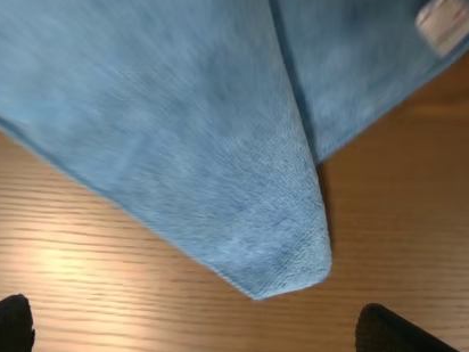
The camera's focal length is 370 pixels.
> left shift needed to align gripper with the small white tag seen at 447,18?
no
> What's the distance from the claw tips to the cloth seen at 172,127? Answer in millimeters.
125 mm
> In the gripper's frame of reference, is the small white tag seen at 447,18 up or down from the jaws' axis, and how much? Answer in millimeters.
75 mm up
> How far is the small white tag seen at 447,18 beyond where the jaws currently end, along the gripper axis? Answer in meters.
0.136 m
